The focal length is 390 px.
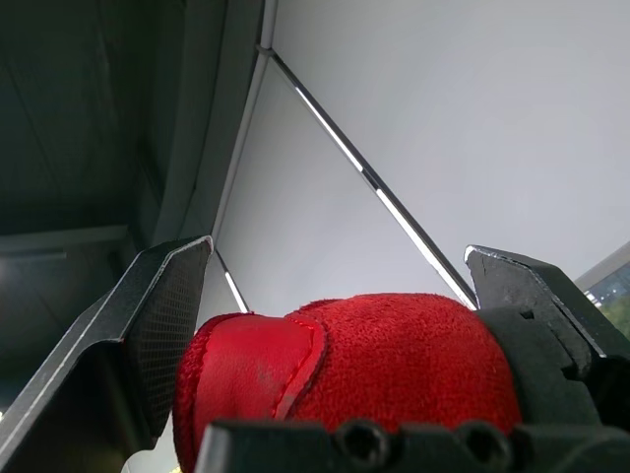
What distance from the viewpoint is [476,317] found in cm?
7.1

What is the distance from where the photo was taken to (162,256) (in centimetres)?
8.0

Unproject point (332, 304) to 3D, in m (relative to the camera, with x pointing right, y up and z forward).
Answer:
(0.004, -0.014, 0.076)

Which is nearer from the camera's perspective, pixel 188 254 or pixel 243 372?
pixel 243 372

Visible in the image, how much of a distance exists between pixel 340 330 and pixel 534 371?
0.107 feet

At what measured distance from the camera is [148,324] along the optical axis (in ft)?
0.22

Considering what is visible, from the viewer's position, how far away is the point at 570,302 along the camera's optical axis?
6.8cm

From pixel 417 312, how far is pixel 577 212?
87.0cm

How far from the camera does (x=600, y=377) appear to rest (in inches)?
2.36

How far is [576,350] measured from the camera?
0.06m

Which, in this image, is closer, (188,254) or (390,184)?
(188,254)

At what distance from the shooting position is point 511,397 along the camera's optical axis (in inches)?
2.35

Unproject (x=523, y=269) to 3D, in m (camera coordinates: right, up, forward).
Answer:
(0.044, -0.007, 0.079)

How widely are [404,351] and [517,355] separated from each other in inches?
0.79

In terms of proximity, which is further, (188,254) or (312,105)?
(312,105)

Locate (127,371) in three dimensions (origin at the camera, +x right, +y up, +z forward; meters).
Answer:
(-0.030, -0.022, 0.062)

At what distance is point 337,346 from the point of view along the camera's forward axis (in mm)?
64

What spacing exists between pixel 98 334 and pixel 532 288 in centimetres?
7.9

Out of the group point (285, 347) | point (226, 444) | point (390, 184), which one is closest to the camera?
point (226, 444)

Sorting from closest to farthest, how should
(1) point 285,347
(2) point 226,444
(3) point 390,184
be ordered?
(2) point 226,444 → (1) point 285,347 → (3) point 390,184

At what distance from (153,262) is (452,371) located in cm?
6.0

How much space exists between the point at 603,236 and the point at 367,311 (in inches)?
34.51

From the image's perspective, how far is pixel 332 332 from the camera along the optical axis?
0.07m
